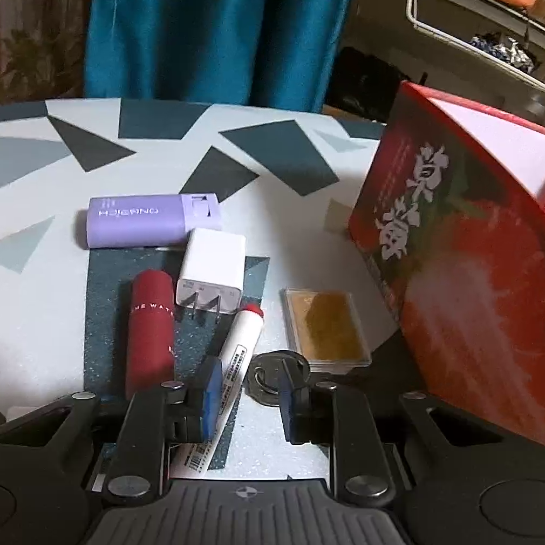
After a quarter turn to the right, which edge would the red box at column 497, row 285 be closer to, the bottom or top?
bottom
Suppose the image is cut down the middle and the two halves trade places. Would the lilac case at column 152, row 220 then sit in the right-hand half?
yes
